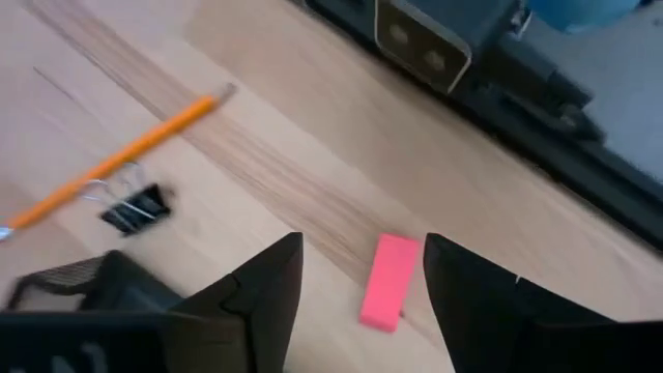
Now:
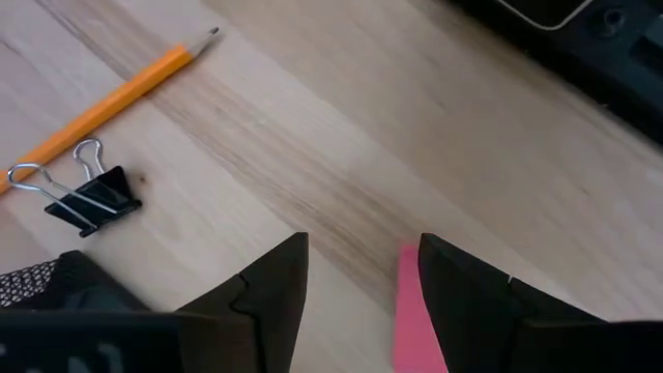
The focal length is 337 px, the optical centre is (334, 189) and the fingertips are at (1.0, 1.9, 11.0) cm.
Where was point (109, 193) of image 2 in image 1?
[148, 202]
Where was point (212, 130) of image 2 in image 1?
[228, 156]
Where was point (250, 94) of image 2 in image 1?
[257, 131]
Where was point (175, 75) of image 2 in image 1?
[200, 117]
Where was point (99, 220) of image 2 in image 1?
[138, 223]
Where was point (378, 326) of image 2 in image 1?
[351, 295]
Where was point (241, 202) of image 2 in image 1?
[251, 208]
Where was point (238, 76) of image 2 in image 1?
[248, 118]
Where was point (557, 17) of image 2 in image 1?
[449, 82]
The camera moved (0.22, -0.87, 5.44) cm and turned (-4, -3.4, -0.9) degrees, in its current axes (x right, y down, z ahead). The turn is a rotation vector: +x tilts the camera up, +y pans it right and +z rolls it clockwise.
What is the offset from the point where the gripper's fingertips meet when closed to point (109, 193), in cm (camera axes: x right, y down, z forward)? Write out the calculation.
Same point in image 1: (148, 202)
Lens distortion: small
Without the rotation = (148, 202) rotated by (4, 3.4, 0.9) degrees = (173, 176)
Disparity in x = 173 - 109 = 64 px
Pixels from centre = 173 - 334 = -161 px
Depth = (focal length * move right - pixels from centre * move ahead) / disparity = (337 * 0.22 - (-161) * 5.44) / 64 = (74.14 - (-875.84)) / 64 = 949.98 / 64 = 14.8 cm
Right of the camera = (x - centre x) * depth / focal length = (109 - 334) * 14.8 / 337 = -9.9 cm
Down from the camera = (y - centre y) * depth / focal length = (193 - 189) * 14.8 / 337 = 0.2 cm
Offset = (right, down, depth) - fingertips = (-9.9, 0.2, 14.8) - (1.0, 1.9, 11.0) = (-10.9, -1.7, 3.8) cm
Between the fingers? no
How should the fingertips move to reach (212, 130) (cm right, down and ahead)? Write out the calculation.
Same point in image 1: (228, 156)
Lens distortion: small
Without the rotation = (228, 156) rotated by (4, 3.4, 0.9) degrees = (249, 131)
Disparity in x = 249 - 212 = 37 px
Pixels from centre = 249 - 334 = -85 px
Depth = (focal length * move right - pixels from centre * move ahead) / disparity = (337 * 0.22 - (-85) * 5.44) / 37 = (74.14 - (-462.4)) / 37 = 536.54 / 37 = 14.5 cm
Right of the camera = (x - centre x) * depth / focal length = (212 - 334) * 14.5 / 337 = -5.2 cm
Down from the camera = (y - centre y) * depth / focal length = (130 - 189) * 14.5 / 337 = -2.5 cm
Offset = (right, down, depth) - fingertips = (-5.2, -2.5, 14.5) - (1.0, 1.9, 11.0) = (-6.2, -4.4, 3.5) cm
Between the fingers? no
